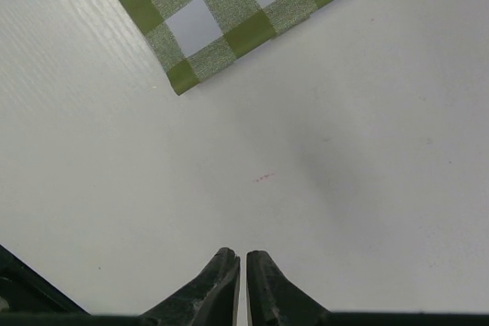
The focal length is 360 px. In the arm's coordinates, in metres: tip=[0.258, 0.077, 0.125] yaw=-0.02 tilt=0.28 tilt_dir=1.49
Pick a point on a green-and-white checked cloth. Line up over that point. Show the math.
Green-and-white checked cloth: pixel (198, 31)
Spot straight below the gripper: (241, 143)
Error right in the image ≈ -0.023 m
Error up in the image ≈ 0.070 m
Image right, in the arm's axes = (cos(yaw), sin(yaw)) = (cos(-0.02), sin(-0.02)) = (1.000, -0.020)
Image up, in the arm's axes = (-sin(yaw), cos(yaw)) = (0.020, 1.000)
Move = error right * image right + error up * image up = -0.023 * (1.000, -0.020) + 0.070 * (0.020, 1.000) = (-0.022, 0.070) m
Goal = tip + move = (0.258, 0.077) + (-0.022, 0.070) = (0.236, 0.147) m
Length of the move = sqrt((-0.022)^2 + 0.070^2) = 0.073 m
Lined up before the move (within 0.02 m)? 0.073 >= 0.02, so no
